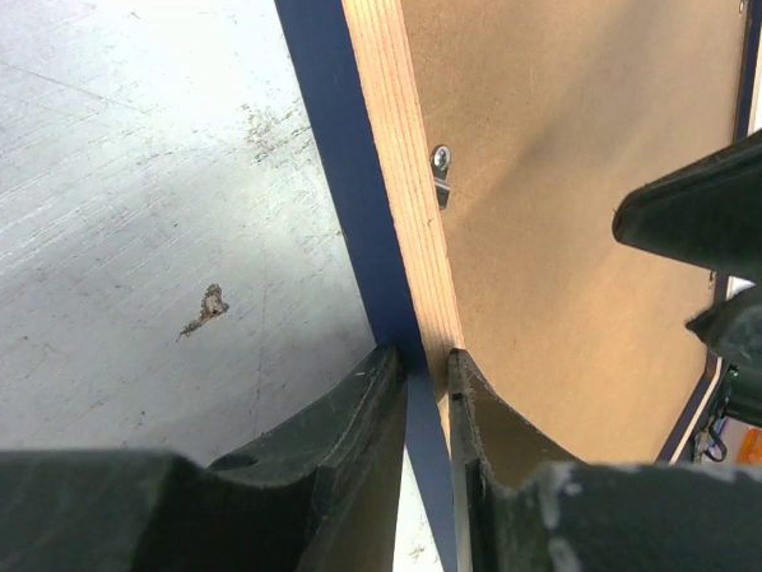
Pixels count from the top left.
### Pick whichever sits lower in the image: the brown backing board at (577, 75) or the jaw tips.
the jaw tips

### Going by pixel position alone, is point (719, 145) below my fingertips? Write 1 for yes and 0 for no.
0

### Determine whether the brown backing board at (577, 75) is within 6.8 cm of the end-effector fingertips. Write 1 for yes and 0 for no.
0

